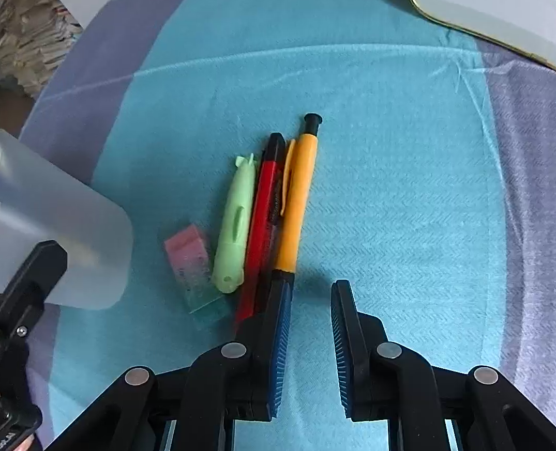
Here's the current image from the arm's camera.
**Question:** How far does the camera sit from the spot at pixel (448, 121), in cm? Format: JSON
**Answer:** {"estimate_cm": 14.0}

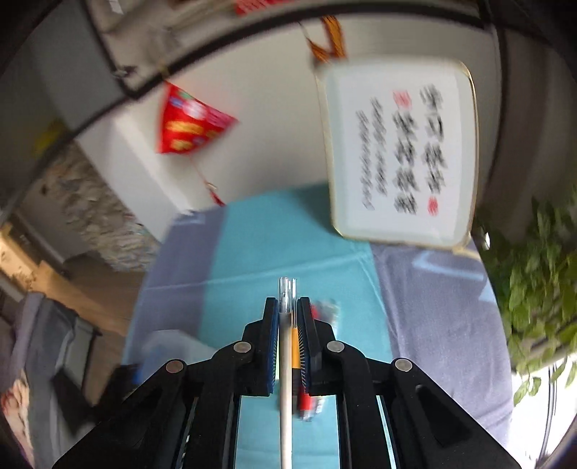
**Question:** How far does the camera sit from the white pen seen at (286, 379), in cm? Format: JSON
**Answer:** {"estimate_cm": 11.2}

